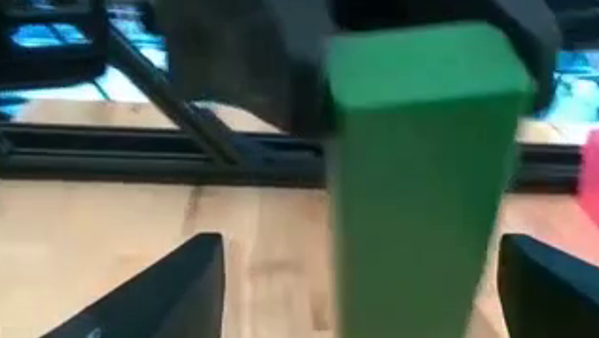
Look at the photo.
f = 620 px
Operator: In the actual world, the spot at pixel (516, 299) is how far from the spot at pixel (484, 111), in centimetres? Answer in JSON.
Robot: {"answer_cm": 3.8}
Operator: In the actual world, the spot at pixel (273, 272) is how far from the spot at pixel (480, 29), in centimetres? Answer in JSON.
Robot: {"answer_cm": 36.6}
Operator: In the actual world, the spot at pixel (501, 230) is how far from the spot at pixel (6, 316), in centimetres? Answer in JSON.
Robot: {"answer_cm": 36.6}
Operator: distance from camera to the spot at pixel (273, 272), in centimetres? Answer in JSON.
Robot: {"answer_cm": 43.1}
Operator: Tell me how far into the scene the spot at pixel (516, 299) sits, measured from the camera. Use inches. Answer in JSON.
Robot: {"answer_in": 3.8}
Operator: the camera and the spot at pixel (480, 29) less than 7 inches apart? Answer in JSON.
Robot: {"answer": true}
